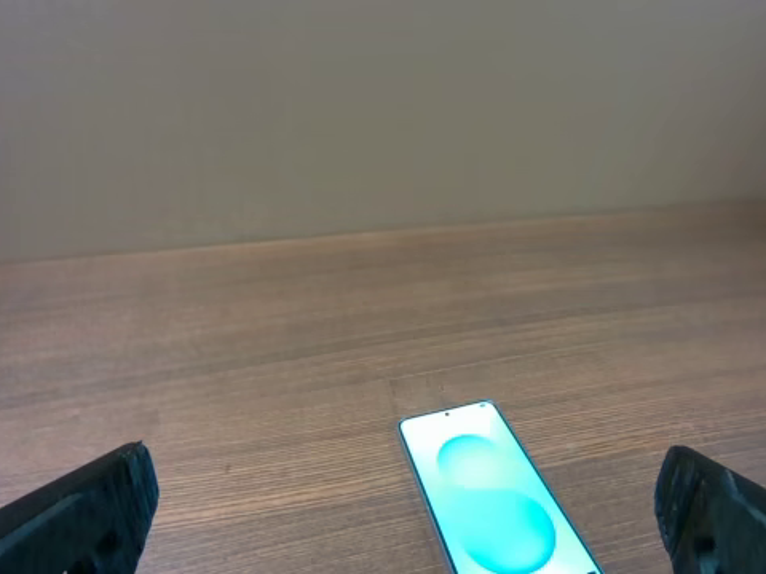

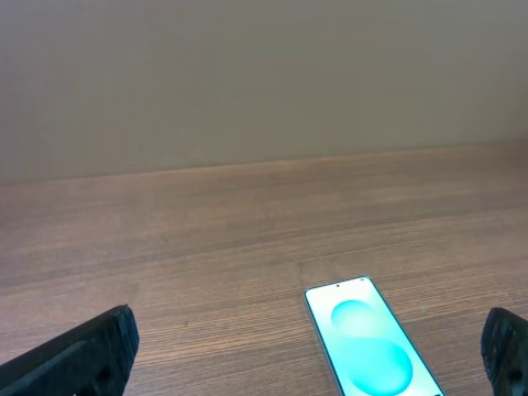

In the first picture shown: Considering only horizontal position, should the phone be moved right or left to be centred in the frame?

left

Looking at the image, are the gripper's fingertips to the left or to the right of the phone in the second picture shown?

left

